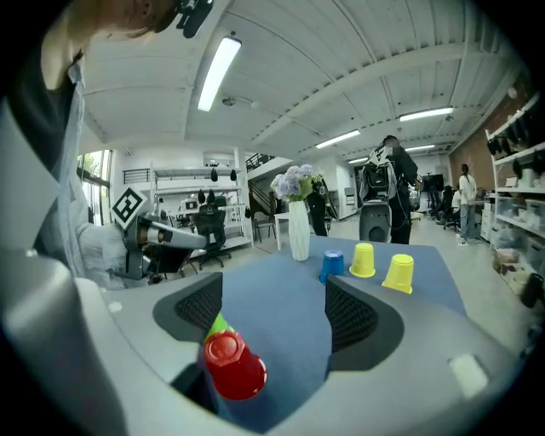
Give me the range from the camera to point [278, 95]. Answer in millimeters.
About 1853mm.
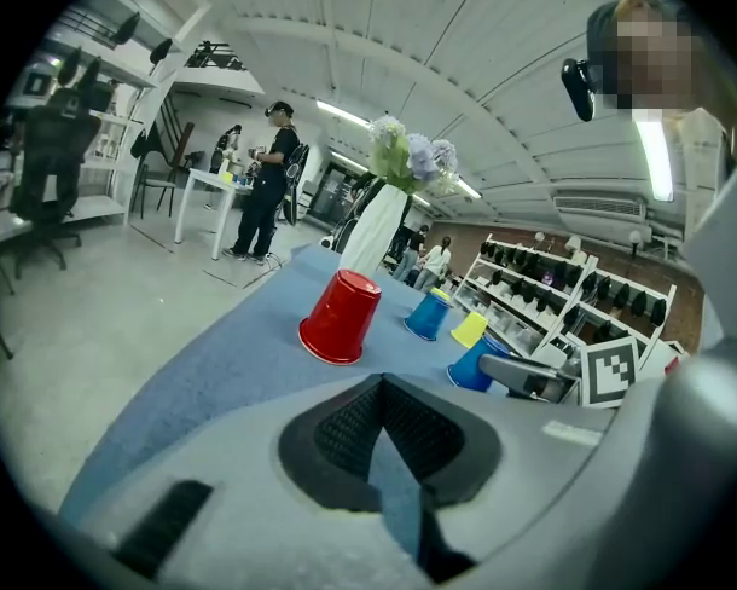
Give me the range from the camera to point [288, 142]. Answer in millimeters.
About 1349mm.
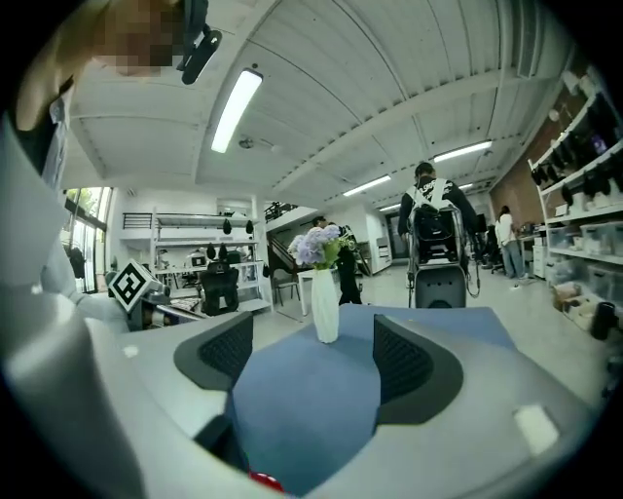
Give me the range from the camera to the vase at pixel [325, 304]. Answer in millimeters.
About 370mm.
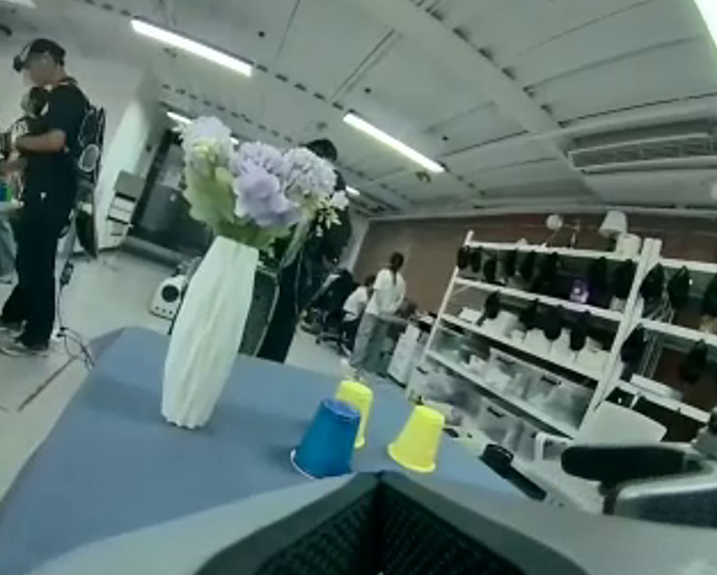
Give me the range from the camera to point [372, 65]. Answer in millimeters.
About 2899mm.
